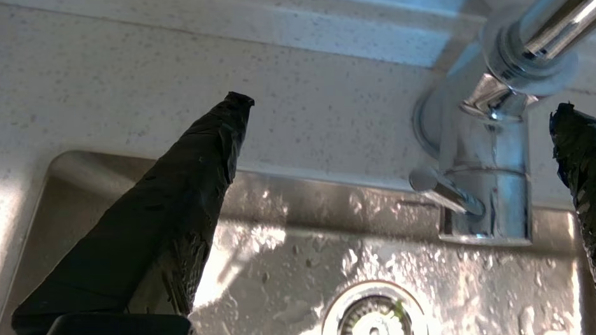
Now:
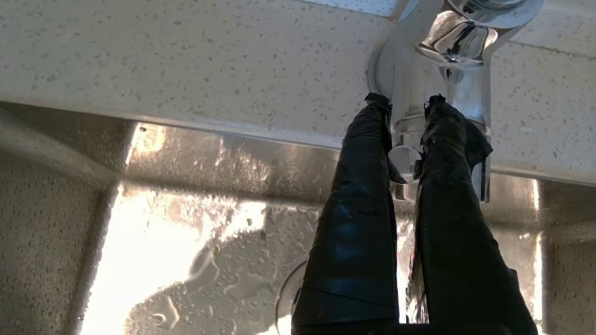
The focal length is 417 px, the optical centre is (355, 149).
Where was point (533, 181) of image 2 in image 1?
[567, 215]
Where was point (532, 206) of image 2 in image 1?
[567, 236]
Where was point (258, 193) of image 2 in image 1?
[304, 224]
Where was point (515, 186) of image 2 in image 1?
[550, 219]
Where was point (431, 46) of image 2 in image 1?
[474, 105]
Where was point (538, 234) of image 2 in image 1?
[573, 261]
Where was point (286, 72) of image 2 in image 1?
[341, 121]
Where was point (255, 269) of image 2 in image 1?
[301, 296]
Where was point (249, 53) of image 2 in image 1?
[307, 105]
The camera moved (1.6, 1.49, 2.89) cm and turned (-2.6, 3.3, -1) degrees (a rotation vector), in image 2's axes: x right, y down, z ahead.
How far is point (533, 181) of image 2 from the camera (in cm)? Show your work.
Same point in image 1: (567, 215)
Lens distortion: small
Corrected for the turn = (567, 215) rotated by (2.6, -3.3, 1) degrees = (535, 198)
Shift in y = 198 − 181 = 17 px
Pixels from centre = 198 − 149 = 49 px
Depth = (focal length × move down − pixels from centre × move ahead) / shift = (417 × 1.49 − 49 × 2.89) / 17 = (621.33 − 141.61) / 17 = 479.72 / 17 = 28.2 cm
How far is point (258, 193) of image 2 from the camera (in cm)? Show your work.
Same point in image 1: (304, 224)
Lens distortion: small
Corrected for the turn = (304, 224) rotated by (2.6, -3.3, 1) degrees = (279, 204)
Shift in x = 279 − 258 = 21 px
Pixels from centre = 279 − 355 = -76 px
Depth = (focal length × move right − pixels from centre × move ahead) / shift = (417 × 1.6 − (-76) × 2.89) / 21 = (667.2 − (-219.64)) / 21 = 886.84 / 21 = 42.2 cm
